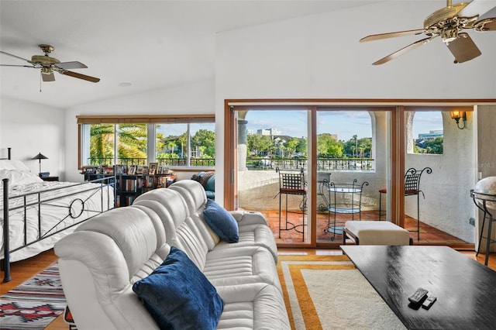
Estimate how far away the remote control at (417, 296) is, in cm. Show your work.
Edge pixels: (411, 302), (425, 289)
Physical span across the line of sight ≈ 12.0 cm
Span in pixels = √((425 - 411)² + (302 - 289)²) = 19 px
Focal length ≈ 290 px
Distance from the camera = focal length · physical span / span in pixels = 290 · 12.0 / 19 = 183.2 cm
